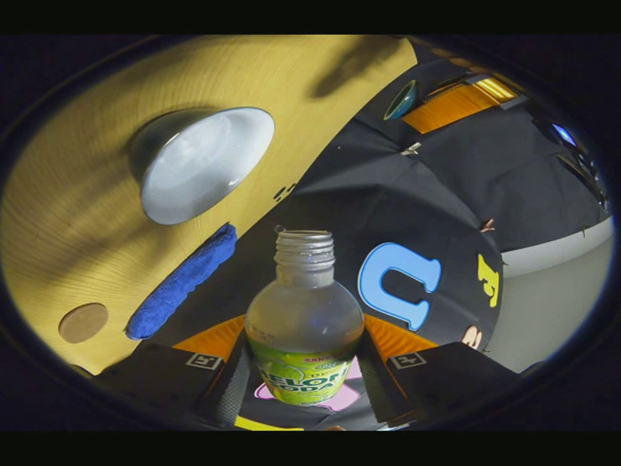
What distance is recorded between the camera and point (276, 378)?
91 mm

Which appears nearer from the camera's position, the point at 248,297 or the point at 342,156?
the point at 248,297

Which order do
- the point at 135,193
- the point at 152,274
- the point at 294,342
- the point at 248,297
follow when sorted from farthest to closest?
the point at 248,297
the point at 152,274
the point at 135,193
the point at 294,342

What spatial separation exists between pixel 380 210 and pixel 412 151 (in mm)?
231

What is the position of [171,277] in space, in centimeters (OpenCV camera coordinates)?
(-22.2, 8.0, 26.6)

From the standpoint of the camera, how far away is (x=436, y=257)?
22.24 inches

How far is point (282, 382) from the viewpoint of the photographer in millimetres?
91

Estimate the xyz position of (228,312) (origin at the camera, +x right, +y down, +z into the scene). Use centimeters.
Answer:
(-20.3, 22.1, 44.1)

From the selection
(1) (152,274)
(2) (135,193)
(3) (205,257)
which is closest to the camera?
(2) (135,193)

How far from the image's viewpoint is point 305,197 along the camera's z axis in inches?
24.13

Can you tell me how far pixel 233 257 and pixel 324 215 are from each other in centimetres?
29.1

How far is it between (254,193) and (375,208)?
35.0 centimetres

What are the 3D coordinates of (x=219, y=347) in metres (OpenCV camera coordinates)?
(-0.046, 0.065, 0.081)

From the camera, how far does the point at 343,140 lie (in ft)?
1.822

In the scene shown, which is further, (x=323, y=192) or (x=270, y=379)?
(x=323, y=192)

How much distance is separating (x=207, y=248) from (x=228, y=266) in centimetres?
19.9

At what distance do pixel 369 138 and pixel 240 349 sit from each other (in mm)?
630

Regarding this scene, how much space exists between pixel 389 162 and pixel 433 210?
20.6cm

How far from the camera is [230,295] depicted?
0.464m

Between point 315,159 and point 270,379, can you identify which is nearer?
point 270,379

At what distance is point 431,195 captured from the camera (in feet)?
1.689

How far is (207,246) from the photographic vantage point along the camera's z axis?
32.3cm

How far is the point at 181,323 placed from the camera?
407 mm
